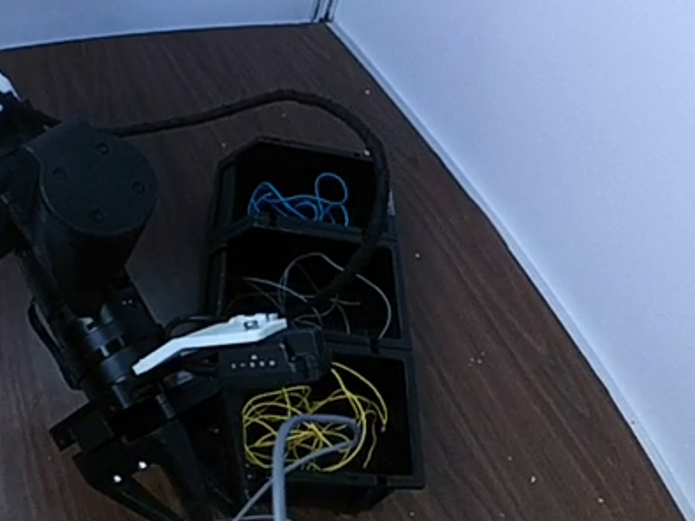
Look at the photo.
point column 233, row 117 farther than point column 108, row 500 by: 332 millimetres.
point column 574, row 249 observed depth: 693 millimetres.
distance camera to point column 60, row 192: 240 millimetres.
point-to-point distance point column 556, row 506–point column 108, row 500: 410 millimetres.
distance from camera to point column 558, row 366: 642 millimetres.
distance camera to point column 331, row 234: 553 millimetres.
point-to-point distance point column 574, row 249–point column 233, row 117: 460 millimetres.
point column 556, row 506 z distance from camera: 530 millimetres.
